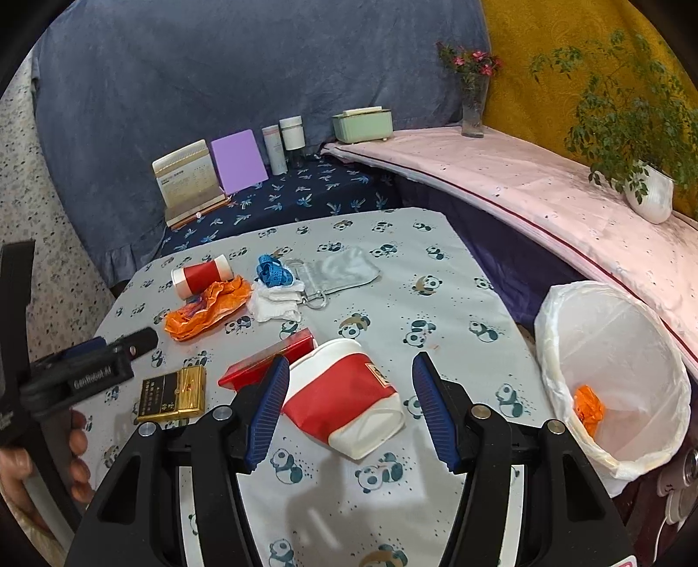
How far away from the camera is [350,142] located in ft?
2.70

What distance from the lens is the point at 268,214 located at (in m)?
0.63

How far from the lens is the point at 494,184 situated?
0.42 m

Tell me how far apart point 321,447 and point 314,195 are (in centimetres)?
63.2

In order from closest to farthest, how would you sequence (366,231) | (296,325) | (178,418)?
(178,418) < (296,325) < (366,231)

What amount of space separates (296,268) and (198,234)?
43.2 cm

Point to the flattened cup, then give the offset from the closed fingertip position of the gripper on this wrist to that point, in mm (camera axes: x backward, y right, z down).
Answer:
(345, 399), offset (-50, -5, 38)

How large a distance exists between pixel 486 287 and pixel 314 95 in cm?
92.1

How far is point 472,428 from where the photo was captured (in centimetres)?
7.0

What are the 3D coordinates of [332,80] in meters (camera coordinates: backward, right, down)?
(-0.770, -0.069, -0.782)

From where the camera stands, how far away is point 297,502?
15.4cm

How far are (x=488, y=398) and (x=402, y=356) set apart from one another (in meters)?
0.09

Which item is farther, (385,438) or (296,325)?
(296,325)

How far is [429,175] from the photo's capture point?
520mm

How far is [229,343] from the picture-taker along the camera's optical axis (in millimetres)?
286

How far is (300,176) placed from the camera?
84.3 cm

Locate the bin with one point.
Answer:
[611, 375]

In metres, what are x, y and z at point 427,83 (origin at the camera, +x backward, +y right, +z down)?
(-0.857, 0.323, -0.885)

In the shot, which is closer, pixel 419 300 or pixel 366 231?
pixel 419 300
